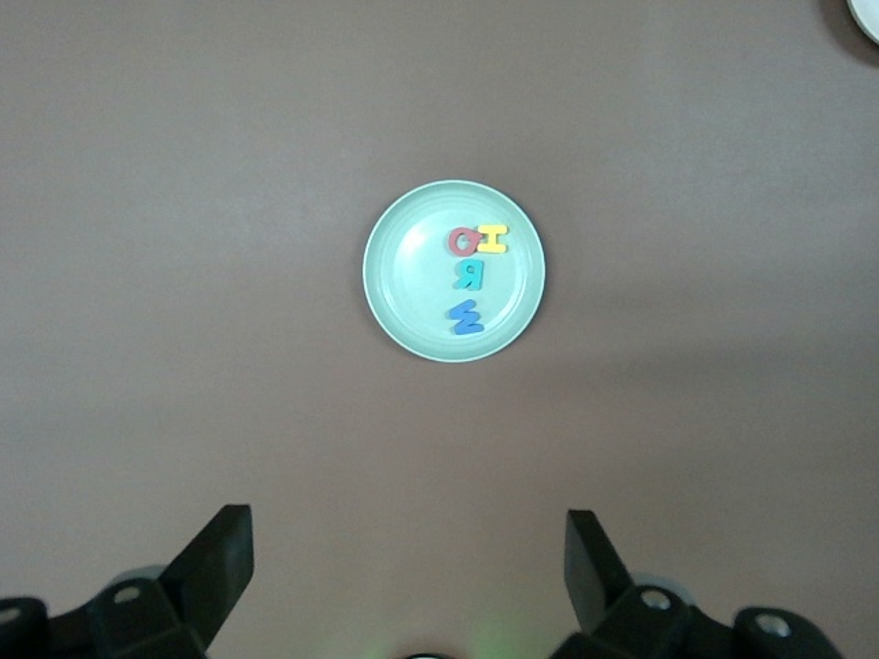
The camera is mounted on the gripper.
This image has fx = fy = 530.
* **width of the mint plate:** 20.1 centimeters
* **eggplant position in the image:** can't see any eggplant
